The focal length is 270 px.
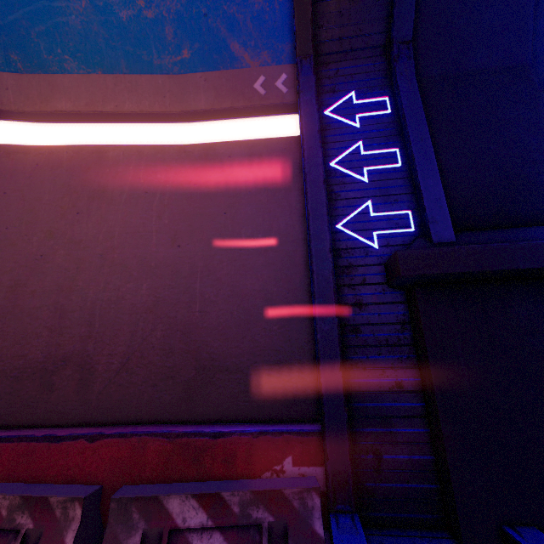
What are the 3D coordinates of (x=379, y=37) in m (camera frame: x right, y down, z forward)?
(2.44, -5.31, 6.17)

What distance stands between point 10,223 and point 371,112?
8485mm

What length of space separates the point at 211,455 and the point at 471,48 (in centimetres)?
965

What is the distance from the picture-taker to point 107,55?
662cm

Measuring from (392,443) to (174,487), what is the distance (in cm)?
313

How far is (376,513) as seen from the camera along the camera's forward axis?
12.8 ft

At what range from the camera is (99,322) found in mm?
5562

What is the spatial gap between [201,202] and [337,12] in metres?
5.19

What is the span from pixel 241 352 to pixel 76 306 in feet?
11.8

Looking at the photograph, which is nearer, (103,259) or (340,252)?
(340,252)

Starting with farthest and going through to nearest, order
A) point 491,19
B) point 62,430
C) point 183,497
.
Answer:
point 491,19
point 62,430
point 183,497

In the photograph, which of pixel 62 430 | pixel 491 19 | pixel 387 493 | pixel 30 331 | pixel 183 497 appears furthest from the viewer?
pixel 491 19

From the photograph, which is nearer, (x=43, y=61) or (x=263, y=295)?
(x=263, y=295)

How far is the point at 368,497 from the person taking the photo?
3965 millimetres

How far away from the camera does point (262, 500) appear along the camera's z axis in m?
3.25

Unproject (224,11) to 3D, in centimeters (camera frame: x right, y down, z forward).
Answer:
(-109, -601, 627)

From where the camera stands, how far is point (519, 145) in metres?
5.40

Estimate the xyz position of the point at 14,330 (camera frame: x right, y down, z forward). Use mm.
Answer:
(-5181, 1173, 5480)

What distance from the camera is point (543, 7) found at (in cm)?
654

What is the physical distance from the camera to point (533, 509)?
11.3ft

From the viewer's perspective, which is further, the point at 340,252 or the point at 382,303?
the point at 340,252

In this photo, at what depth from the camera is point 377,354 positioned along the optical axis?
4523 millimetres

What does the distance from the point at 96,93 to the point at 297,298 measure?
279 inches
